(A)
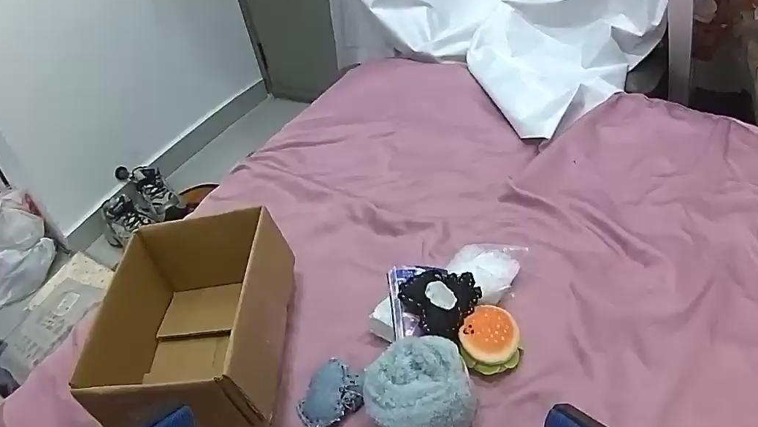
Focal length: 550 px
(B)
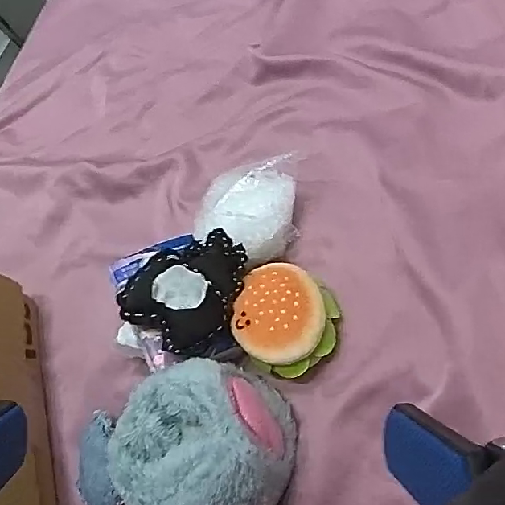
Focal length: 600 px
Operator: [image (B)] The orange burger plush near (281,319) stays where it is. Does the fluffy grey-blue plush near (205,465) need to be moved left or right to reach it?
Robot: right
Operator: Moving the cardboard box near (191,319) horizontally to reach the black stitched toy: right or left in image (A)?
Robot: right
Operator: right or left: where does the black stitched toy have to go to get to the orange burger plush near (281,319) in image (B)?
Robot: right
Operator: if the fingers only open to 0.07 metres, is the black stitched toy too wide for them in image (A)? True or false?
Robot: false
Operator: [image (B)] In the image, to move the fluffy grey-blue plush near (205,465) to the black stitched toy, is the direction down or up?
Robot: up
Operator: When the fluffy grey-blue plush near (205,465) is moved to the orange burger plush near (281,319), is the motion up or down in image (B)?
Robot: up
